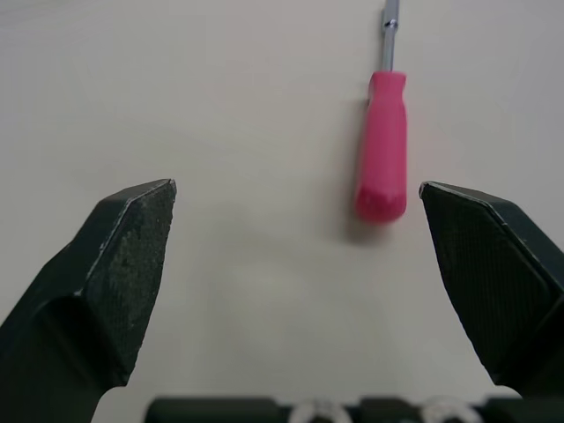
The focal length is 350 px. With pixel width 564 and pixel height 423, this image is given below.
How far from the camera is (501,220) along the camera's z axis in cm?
6.6

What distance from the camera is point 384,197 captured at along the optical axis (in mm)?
137

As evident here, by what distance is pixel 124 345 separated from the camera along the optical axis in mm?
65

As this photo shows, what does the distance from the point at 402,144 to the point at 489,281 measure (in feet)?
0.33

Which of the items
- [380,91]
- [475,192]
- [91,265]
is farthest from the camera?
[380,91]

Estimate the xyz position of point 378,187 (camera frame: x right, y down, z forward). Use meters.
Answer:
(0.040, -0.010, 0.141)

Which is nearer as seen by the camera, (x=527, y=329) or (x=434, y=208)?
(x=527, y=329)

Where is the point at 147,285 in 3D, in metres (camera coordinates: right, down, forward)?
(-0.030, 0.016, 0.075)

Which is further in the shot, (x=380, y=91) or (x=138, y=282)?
(x=380, y=91)

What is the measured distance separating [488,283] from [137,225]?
0.07 meters

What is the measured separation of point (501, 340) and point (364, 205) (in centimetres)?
8.2

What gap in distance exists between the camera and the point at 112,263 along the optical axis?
0.06 m

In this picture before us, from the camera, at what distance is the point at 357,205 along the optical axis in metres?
0.14

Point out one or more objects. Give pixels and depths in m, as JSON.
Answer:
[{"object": "screwdriver", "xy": [382, 153], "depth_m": 0.152}]

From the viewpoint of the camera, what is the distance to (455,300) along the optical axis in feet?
0.26

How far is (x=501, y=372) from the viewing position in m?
0.07

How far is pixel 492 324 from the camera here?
67 mm

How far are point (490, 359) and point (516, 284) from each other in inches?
0.69
